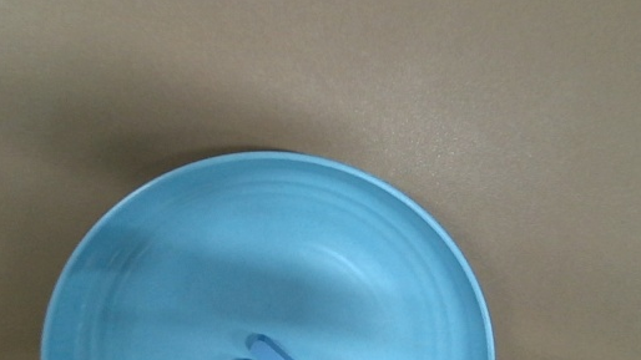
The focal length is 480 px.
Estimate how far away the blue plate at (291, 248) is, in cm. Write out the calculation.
Real span ≈ 19.1 cm
Opposite edges: (44, 331), (490, 331)
Span in pixels = 490 - 44 = 446 px
Depth = focal length * real span / span in pixels = 480 * 19.1 / 446 = 20.6 cm
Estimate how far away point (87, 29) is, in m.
0.208
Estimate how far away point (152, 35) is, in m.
0.209
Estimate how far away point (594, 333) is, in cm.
23.6
